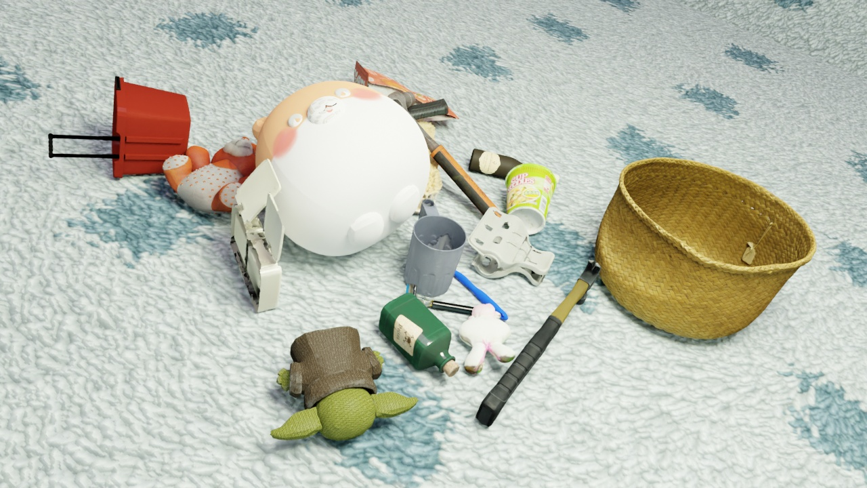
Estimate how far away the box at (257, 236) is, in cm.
87.3
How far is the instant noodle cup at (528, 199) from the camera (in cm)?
115.7
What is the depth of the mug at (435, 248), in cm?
99.0
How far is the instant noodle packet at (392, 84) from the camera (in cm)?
135.7
